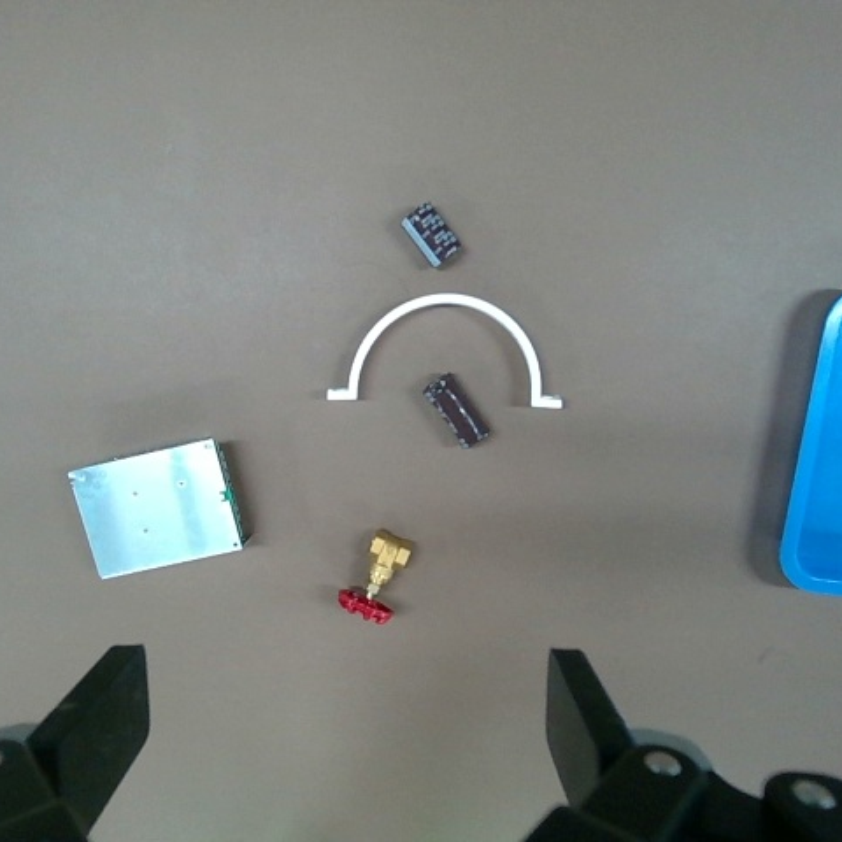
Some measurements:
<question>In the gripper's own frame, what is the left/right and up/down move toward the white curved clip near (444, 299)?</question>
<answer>0.055 metres right and 0.134 metres up.</answer>
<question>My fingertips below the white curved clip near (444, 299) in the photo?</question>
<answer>Yes.</answer>
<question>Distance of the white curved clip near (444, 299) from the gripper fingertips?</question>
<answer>Roughly 0.438 metres.</answer>
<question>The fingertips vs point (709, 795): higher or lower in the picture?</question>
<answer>Higher.</answer>
